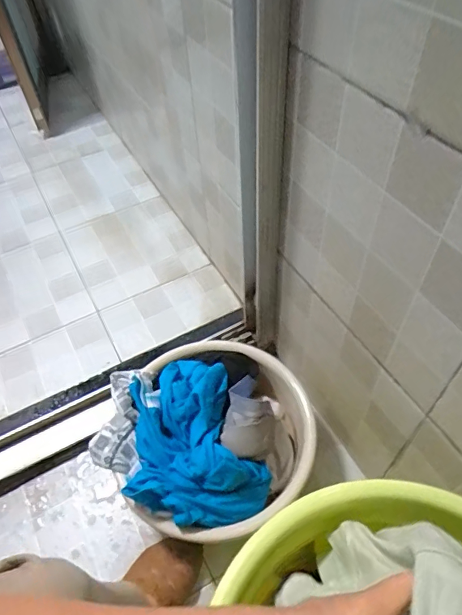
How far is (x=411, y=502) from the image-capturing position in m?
0.439

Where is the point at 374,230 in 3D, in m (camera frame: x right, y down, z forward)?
(0.153, -0.082, 0.478)

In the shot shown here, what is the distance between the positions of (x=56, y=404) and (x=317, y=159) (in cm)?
65.8

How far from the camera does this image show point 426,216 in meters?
0.399

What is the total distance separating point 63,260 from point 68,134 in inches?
22.71

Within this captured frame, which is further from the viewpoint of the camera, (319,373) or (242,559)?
(319,373)

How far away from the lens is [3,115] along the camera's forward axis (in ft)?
4.731

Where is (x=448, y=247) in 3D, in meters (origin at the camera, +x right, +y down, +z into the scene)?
(0.190, -0.052, 0.393)

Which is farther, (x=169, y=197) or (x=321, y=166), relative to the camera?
(x=169, y=197)

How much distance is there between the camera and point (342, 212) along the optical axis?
1.696ft

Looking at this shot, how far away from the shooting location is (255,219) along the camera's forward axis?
68.9cm

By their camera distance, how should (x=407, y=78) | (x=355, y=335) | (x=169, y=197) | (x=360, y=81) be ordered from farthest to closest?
1. (x=169, y=197)
2. (x=355, y=335)
3. (x=360, y=81)
4. (x=407, y=78)

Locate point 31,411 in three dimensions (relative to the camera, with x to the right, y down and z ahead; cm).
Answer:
(-37.3, 19.6, 84.1)

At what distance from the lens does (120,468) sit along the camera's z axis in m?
0.679

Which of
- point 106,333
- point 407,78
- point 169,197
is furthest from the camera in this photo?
point 169,197

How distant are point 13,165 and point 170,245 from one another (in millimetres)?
619

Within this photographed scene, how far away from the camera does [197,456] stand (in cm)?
64.3

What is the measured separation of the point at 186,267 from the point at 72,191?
469 millimetres

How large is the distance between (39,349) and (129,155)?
0.720 m

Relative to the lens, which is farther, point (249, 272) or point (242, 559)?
point (249, 272)

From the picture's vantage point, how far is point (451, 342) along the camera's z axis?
0.435 m

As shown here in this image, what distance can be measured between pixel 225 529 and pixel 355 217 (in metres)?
0.456

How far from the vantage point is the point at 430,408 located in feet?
1.687
